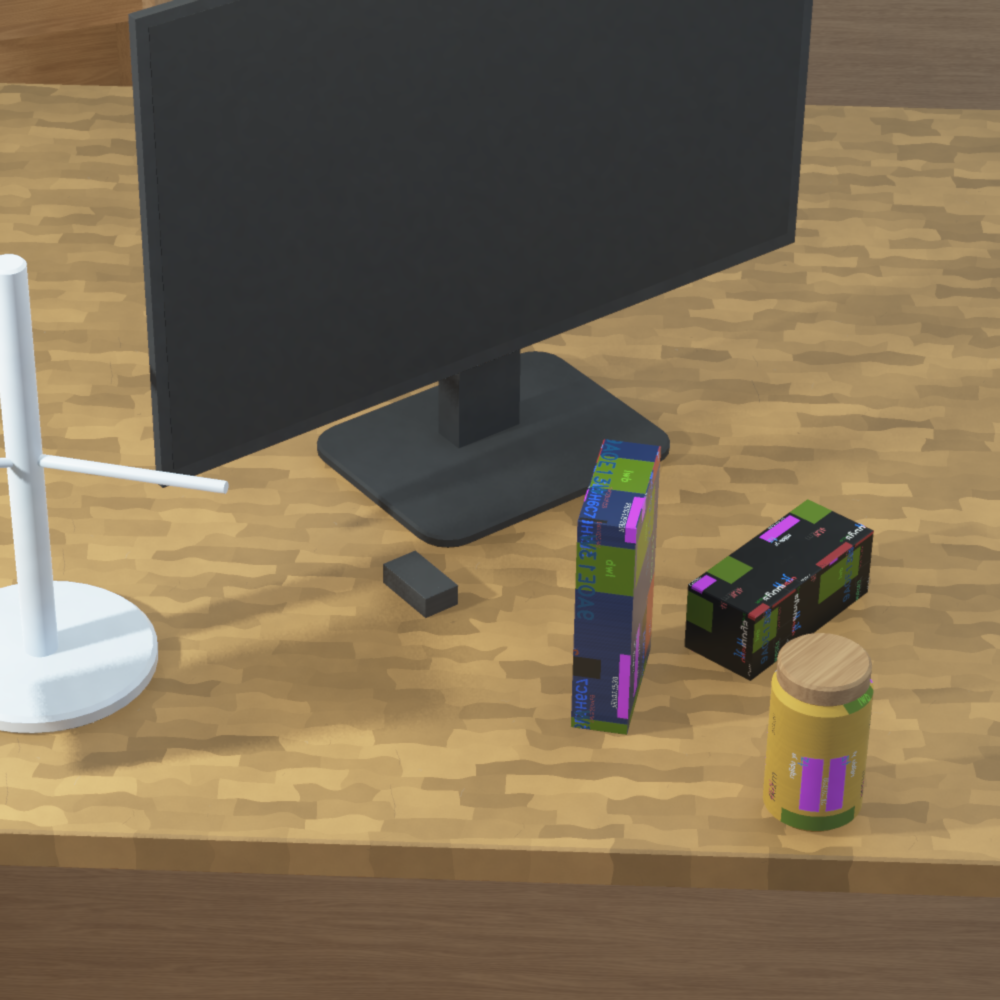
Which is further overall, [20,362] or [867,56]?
[867,56]

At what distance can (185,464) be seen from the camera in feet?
6.959

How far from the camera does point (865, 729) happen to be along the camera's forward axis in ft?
6.330

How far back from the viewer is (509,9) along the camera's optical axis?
2.106 metres

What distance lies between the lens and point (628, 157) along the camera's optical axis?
2.243m

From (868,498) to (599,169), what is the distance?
304 millimetres

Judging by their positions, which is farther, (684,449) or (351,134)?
(684,449)

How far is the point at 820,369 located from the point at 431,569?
40.8 centimetres

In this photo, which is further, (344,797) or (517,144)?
(517,144)

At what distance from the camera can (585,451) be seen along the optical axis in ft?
7.520

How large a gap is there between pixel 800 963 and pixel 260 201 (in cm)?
113.0

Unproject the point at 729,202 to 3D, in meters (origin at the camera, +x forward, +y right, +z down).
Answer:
(2.331, 0.169, -0.219)

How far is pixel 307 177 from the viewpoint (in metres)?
2.067

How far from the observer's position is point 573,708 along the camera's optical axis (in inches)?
80.20

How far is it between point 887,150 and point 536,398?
50.9 centimetres

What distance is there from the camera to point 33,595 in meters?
2.049

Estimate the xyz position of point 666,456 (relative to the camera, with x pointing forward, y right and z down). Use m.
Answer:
(2.302, 0.121, -0.032)

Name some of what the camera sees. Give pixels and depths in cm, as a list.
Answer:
- box [778, 588]: 208.4 cm
- block [420, 584]: 214.5 cm
